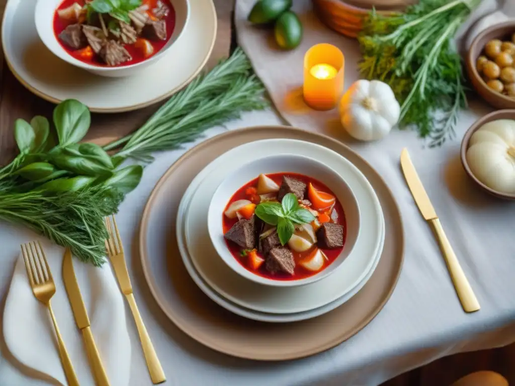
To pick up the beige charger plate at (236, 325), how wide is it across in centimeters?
About 29.6 cm
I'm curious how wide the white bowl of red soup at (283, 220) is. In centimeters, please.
About 17.7 cm
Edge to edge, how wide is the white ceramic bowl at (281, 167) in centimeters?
About 18.0 cm
